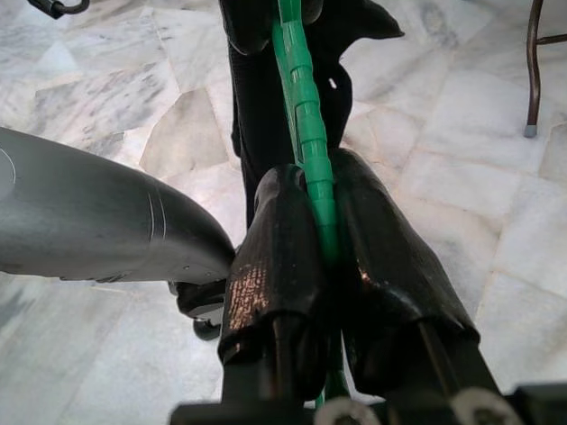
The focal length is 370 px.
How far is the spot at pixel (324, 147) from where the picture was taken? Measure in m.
0.080 m
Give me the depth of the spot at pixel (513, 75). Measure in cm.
98.6 cm
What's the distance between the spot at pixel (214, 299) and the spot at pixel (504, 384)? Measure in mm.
557 mm
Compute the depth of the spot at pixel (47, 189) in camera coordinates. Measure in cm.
22.4 cm
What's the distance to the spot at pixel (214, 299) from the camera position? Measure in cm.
43.1 cm
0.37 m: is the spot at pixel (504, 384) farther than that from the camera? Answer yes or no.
yes
